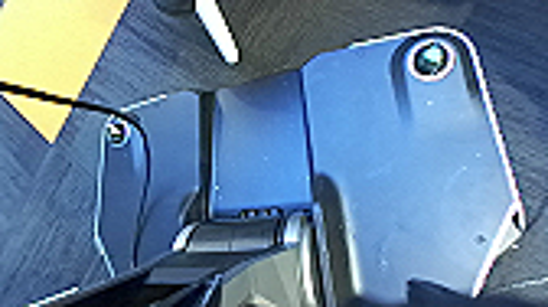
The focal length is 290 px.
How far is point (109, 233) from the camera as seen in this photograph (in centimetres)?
53.4

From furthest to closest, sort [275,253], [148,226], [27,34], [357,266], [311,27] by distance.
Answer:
[27,34] > [311,27] > [148,226] > [357,266] > [275,253]

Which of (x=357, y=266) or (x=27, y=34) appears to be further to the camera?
(x=27, y=34)

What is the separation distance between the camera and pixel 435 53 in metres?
0.367

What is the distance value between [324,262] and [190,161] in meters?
0.273

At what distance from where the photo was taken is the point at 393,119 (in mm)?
389

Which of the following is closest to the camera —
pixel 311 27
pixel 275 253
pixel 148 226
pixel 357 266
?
pixel 275 253

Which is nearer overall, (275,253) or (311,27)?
(275,253)

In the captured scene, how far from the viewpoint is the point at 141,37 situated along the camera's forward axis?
0.909m

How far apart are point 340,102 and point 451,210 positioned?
0.657 feet

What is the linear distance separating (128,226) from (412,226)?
46.6 cm

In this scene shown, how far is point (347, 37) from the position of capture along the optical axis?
701 mm

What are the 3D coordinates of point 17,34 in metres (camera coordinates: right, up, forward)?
(-0.767, 0.376, 0.872)

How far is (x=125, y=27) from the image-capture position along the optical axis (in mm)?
936

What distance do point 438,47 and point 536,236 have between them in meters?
0.407

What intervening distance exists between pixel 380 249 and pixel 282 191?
161 mm

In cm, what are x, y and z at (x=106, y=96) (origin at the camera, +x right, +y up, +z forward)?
(-53.1, 19.8, 94.0)

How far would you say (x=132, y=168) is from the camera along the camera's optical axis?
20.98 inches

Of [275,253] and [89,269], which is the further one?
[89,269]

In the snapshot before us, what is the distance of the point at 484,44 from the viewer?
1.936ft

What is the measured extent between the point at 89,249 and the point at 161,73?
609mm

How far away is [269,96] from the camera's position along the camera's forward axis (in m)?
0.512

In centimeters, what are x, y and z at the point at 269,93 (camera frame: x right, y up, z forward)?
(0.5, 11.4, 51.5)
